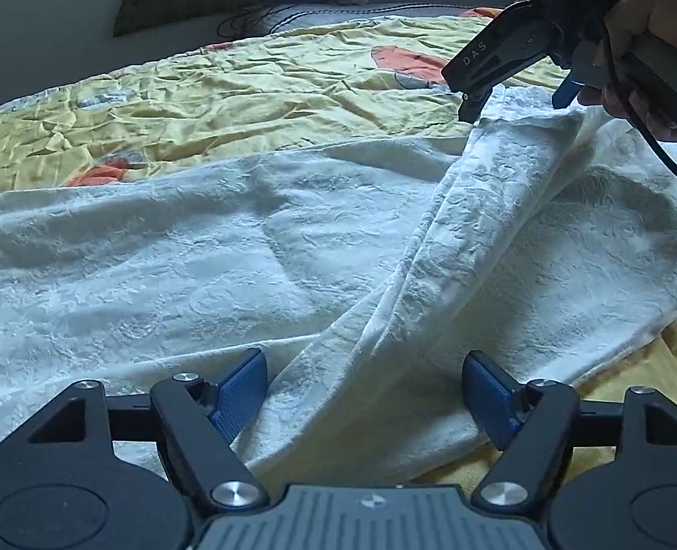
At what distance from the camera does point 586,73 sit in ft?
0.786

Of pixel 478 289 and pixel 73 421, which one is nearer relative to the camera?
pixel 73 421

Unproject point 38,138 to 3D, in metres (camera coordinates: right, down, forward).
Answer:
(-0.305, -0.132, 0.373)

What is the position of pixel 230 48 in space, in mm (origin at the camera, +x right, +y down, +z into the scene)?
(-165, -333, 608)

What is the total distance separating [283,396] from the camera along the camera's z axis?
0.134m

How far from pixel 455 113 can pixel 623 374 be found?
0.264 meters

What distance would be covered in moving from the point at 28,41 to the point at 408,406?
146.8 centimetres

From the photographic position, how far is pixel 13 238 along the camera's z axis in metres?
0.207

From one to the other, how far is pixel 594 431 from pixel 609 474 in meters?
0.024

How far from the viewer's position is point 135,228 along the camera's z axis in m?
0.218

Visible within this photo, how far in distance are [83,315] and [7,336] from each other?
0.137ft

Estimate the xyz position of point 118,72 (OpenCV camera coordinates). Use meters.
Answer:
(-0.322, -0.284, 0.555)

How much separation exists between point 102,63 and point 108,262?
126.8cm

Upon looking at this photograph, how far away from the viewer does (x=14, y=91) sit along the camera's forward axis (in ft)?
3.456

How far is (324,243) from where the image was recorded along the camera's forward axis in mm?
202

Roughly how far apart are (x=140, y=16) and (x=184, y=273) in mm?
1274

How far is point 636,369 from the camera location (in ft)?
0.460

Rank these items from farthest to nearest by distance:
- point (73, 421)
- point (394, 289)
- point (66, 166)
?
point (66, 166)
point (394, 289)
point (73, 421)

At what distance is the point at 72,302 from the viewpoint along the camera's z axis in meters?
0.180

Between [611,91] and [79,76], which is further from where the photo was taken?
[79,76]

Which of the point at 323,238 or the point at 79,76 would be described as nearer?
the point at 323,238

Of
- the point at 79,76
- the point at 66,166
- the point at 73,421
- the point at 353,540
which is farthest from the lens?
the point at 79,76

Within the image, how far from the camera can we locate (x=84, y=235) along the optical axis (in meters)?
0.212
